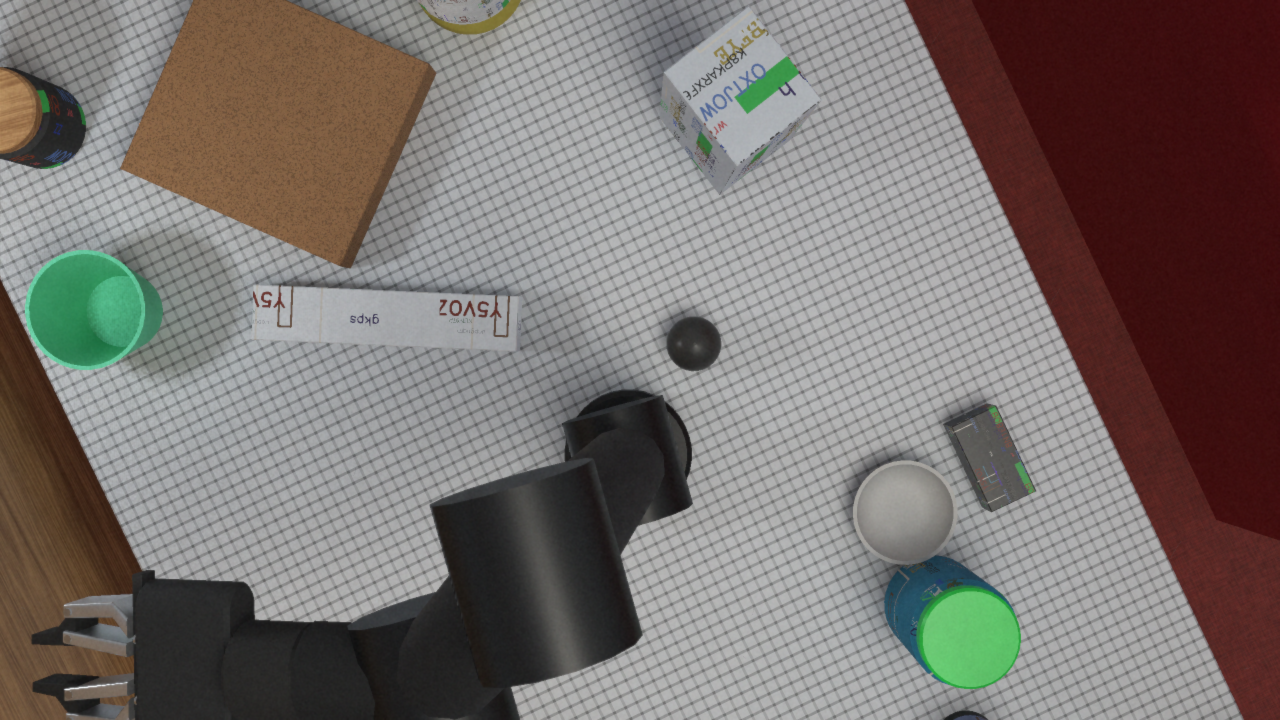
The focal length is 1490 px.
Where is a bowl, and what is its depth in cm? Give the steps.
Location: (905, 512)
Edges: (868, 476), (941, 549)
Size in the image = √((941 − 868)² + (549 − 476)²) = 103 px
Real size ≈ 7.9 cm
Distance from the camera = focal length × real size / size in the image = 1490 × 7.9 / 103 = 114.3 cm
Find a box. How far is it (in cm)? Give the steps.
Location: (386, 318)
Edges: (252, 312), (520, 324)
Size in the image = √((520 − 252)² + (324 − 312)²) = 268 px
Real size ≈ 20.5 cm
Distance from the camera = focal length × real size / size in the image = 1490 × 20.5 / 268 = 114.0 cm
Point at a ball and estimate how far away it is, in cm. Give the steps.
Location: (693, 343)
Edges: (666, 343), (720, 343)
Size in the image = 720 − 666 = 54 px
Real size ≈ 4.1 cm
Distance from the camera = focal length × real size / size in the image = 1490 × 4.1 / 54 = 113.1 cm
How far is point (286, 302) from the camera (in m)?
1.139
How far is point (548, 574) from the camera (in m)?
0.620
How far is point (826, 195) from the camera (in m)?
1.172
